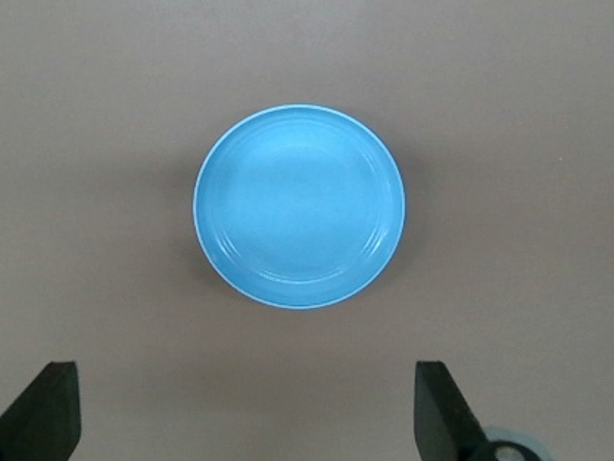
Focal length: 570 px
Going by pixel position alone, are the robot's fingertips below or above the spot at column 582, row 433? Above
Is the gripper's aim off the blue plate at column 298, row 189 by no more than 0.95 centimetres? Nope
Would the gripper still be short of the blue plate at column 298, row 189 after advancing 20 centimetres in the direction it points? Yep
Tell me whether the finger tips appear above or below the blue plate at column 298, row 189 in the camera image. Below
